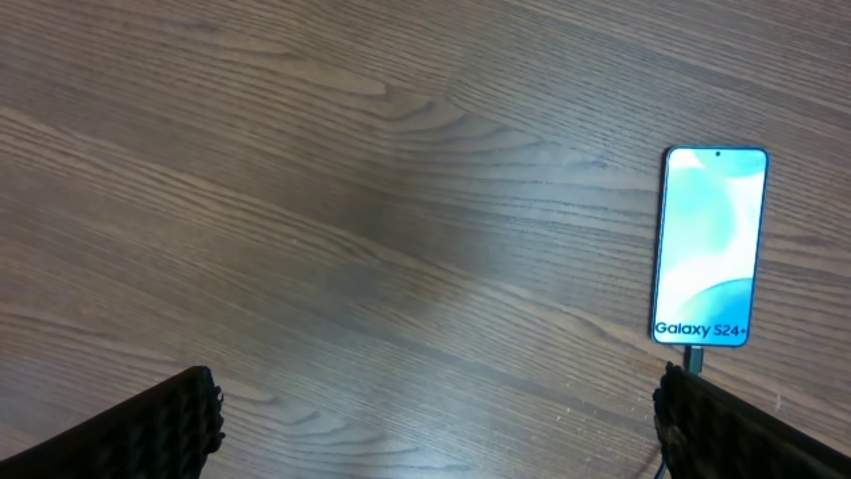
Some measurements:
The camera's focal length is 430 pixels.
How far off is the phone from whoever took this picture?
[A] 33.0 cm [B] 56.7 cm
[A] 33.0 cm
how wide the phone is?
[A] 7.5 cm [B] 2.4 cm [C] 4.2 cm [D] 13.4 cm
[A] 7.5 cm
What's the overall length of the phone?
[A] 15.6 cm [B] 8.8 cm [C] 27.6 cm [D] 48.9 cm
[A] 15.6 cm
